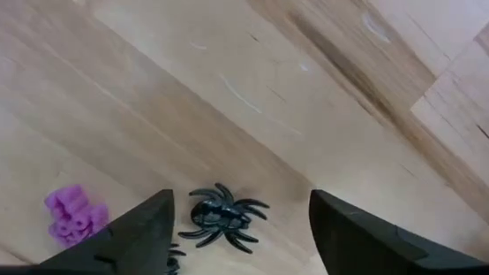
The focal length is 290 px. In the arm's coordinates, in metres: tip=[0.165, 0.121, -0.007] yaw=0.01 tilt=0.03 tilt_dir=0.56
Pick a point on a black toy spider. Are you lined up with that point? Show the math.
Black toy spider: pixel (218, 215)
Spot straight below the gripper: (249, 203)
Error right in the picture ≈ -0.012 m
Error up in the picture ≈ -0.004 m
Picture right, in the arm's axes = (cos(yaw), sin(yaw)) = (cos(0.01), sin(0.01)) = (1.000, 0.010)
Picture up, in the arm's axes = (-sin(yaw), cos(yaw)) = (-0.010, 1.000)
Move = error right * picture right + error up * picture up = -0.012 * (1.000, 0.010) + (-0.004) * (-0.010, 1.000) = (-0.012, -0.004) m
New position = tip + move = (0.165, 0.121) + (-0.012, -0.004) = (0.153, 0.117) m
Length of the move = sqrt((-0.012)^2 + (-0.004)^2) = 0.013 m
Lined up (within 0.02 m)? 0.013 < 0.02, so yes
